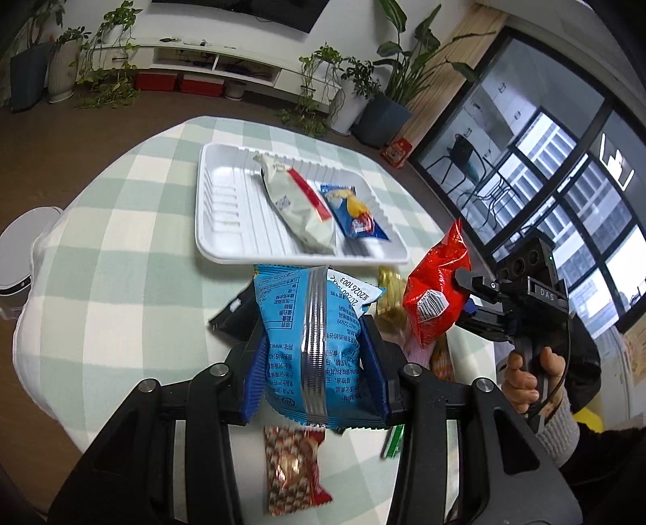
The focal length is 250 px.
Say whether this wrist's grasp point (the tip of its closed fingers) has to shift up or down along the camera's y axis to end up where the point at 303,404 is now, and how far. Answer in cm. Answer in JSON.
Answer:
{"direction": "down", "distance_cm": 2.4}

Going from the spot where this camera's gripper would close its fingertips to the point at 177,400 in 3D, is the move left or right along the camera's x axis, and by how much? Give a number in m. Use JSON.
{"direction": "left", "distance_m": 0.044}

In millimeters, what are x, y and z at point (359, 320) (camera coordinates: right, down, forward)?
(20, 28, 112)

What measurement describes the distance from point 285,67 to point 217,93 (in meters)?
0.590

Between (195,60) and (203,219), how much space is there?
2104 millimetres

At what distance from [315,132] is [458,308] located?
6.621 feet

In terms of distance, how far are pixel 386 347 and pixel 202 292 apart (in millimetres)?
184

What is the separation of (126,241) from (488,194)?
3520 millimetres

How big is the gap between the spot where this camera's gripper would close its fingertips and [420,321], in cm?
12.4

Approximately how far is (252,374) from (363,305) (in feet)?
0.290

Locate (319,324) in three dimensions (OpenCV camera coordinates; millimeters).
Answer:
(2, 27, 101)

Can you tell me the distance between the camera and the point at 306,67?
1.597 metres

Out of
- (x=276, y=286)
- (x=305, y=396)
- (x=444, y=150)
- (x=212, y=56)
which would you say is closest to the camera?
(x=305, y=396)

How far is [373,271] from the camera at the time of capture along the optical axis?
0.346 meters

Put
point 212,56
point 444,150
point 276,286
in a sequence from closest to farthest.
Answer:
point 276,286 < point 212,56 < point 444,150

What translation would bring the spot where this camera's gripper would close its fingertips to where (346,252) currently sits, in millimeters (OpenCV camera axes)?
(41, -45, 208)

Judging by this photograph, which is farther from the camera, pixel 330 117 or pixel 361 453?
pixel 330 117

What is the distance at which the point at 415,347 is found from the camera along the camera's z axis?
0.262 metres

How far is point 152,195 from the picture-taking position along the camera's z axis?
9.75 inches

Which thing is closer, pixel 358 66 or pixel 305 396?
pixel 305 396

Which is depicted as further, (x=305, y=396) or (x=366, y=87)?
(x=366, y=87)

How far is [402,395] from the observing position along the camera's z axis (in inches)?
2.63

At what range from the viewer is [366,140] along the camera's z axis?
7.214ft

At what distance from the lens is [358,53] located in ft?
5.581

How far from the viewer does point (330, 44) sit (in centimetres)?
160.1

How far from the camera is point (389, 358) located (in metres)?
0.082

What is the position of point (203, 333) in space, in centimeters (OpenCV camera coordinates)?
(-9.7, 6.3, 19.4)
